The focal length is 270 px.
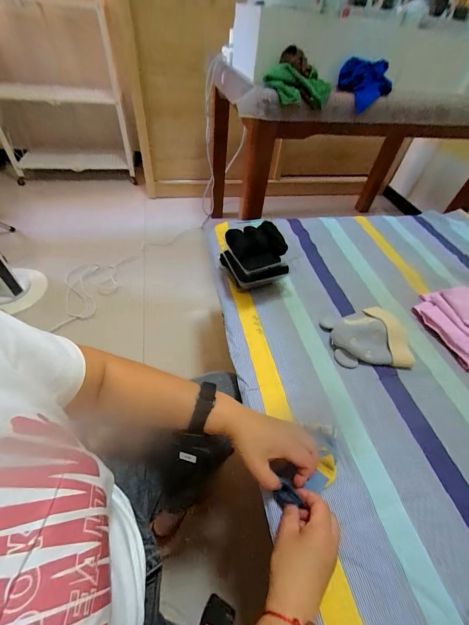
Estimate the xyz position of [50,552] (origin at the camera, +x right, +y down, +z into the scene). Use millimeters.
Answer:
(-121, 158, 174)

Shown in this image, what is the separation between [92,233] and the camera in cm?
159.9

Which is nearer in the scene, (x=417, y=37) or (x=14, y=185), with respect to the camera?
(x=417, y=37)

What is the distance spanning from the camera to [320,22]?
0.748 meters

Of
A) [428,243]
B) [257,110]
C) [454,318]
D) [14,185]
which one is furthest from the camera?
[14,185]

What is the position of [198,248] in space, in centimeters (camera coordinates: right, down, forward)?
(-21.0, -37.9, 156.9)

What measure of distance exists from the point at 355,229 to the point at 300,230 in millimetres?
175

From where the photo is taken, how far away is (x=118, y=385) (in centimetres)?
35.6

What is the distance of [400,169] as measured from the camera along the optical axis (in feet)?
5.818

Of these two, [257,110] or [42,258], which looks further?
[42,258]

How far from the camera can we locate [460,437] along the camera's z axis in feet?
1.498

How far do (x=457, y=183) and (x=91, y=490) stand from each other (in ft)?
7.883

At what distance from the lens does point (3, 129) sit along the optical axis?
5.084 ft

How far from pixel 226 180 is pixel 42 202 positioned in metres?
1.227

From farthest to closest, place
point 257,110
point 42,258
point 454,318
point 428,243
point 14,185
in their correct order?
point 14,185 → point 42,258 → point 428,243 → point 257,110 → point 454,318

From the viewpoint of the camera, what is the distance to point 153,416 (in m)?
0.364

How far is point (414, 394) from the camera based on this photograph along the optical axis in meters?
0.497

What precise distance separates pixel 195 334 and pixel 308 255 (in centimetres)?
92.5

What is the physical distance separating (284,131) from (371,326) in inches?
27.10

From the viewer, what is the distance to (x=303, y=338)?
0.552 m

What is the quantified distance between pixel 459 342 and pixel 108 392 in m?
0.655

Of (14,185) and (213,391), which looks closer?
(213,391)

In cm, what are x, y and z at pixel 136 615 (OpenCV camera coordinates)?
(-10.1, 31.4, 27.5)
